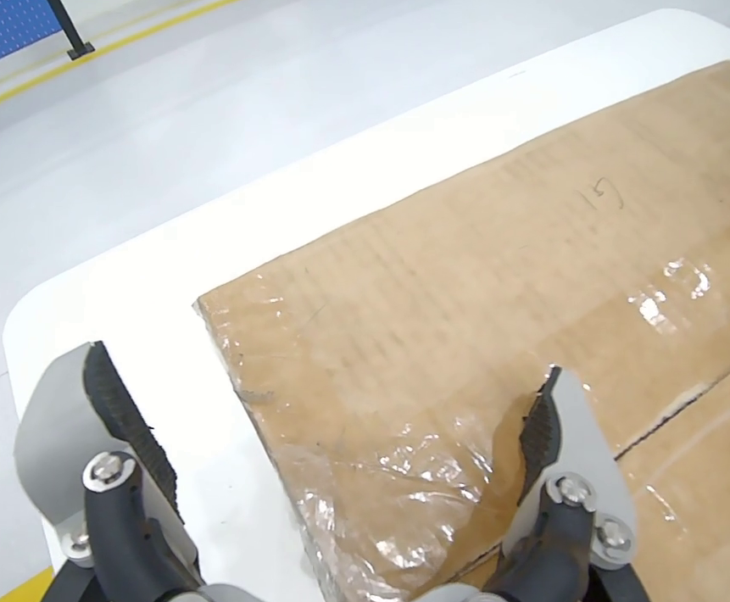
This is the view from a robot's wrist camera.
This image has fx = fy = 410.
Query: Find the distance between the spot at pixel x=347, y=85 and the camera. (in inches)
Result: Approximately 72.2 inches.
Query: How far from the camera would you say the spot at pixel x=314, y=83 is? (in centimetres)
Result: Roughly 186.0 centimetres from the viewpoint.
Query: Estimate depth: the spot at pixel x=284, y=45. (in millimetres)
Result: The depth is 2077 millimetres.
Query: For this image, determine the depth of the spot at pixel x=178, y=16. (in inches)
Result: Somewhere near 93.2 inches.
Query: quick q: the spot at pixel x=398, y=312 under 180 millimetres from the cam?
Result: Yes
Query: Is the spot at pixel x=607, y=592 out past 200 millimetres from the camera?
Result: No
